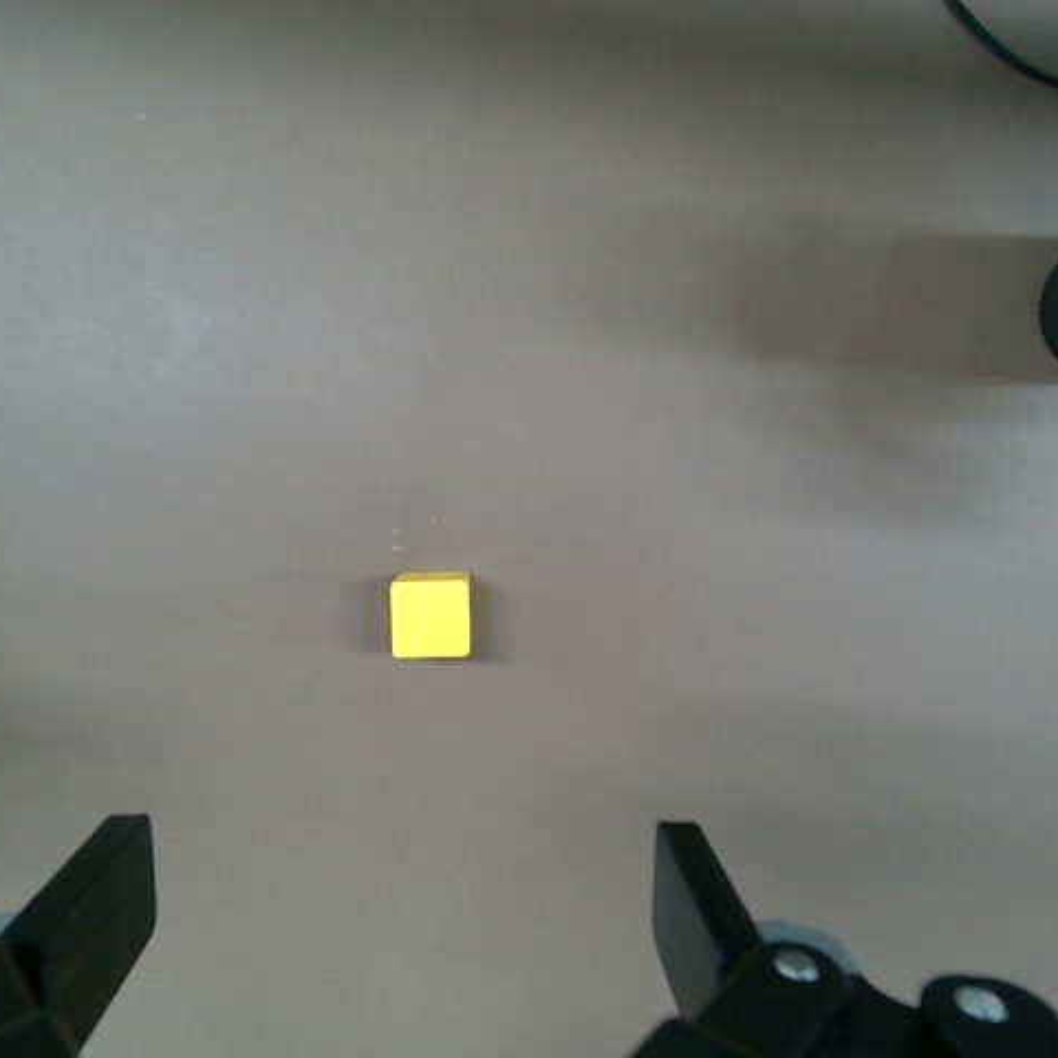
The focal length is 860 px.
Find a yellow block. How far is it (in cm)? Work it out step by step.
Location: (430, 605)
Endpoints: (430, 571), (430, 657)
Apparent size = 657 − 571 = 86 px
True size ≈ 5.5 cm
Distance = focal length × true size / apparent size = 860 × 5.5 / 86 = 55.0 cm
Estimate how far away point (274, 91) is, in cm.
57.1
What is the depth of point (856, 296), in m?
0.566
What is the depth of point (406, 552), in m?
0.590
